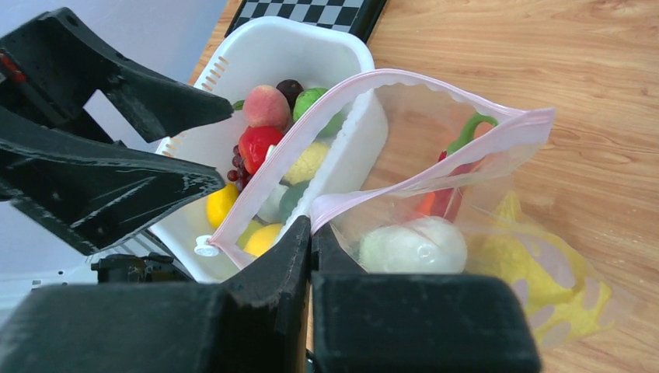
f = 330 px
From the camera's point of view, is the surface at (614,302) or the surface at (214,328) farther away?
It's the surface at (614,302).

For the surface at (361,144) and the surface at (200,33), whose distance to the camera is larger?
Farther: the surface at (200,33)

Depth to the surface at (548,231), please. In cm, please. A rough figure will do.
Roughly 36 cm from the viewpoint.

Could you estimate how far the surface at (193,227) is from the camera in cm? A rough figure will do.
Approximately 51 cm.

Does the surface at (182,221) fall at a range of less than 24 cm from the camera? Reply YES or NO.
NO.

